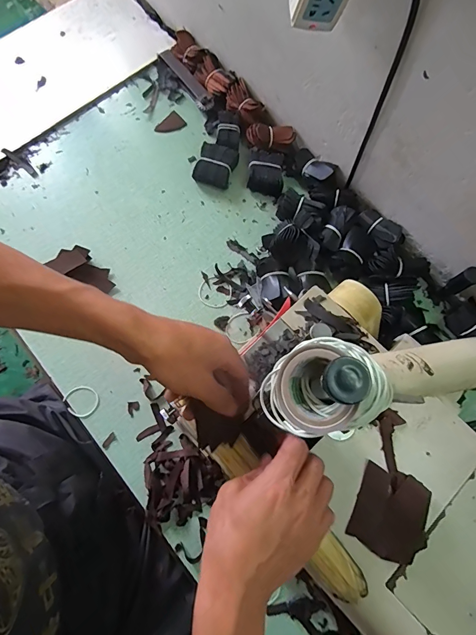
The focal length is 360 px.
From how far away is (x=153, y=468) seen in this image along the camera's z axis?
1.602ft

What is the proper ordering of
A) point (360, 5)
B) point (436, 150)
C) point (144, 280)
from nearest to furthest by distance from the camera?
point (360, 5) < point (436, 150) < point (144, 280)

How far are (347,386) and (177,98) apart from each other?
66.7 cm

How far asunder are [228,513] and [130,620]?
29.3cm

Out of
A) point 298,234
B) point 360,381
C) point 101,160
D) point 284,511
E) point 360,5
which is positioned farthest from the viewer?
point 101,160

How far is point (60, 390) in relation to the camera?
20.50 inches

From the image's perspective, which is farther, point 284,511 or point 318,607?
point 318,607

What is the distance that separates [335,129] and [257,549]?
21.23 inches

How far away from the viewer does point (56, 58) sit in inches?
26.19

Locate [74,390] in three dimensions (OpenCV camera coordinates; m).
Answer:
(-0.236, 0.106, 0.519)

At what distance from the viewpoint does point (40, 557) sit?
31.1 centimetres

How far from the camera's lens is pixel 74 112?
25.13 inches

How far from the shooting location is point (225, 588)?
25.3cm

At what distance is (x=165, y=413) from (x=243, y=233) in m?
0.31

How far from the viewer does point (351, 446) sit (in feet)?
1.21

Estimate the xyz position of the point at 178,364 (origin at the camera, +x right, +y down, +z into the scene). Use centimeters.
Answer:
(-4.9, 3.9, 29.6)

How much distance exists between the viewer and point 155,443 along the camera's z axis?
1.646ft

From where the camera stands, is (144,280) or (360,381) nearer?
(360,381)

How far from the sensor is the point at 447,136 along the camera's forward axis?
40.7 cm

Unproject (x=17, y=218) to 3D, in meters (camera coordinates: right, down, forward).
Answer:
(-0.359, -0.160, 0.586)

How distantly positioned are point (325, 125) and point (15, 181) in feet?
1.68

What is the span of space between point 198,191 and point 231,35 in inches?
9.91

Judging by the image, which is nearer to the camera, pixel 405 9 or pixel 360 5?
pixel 405 9
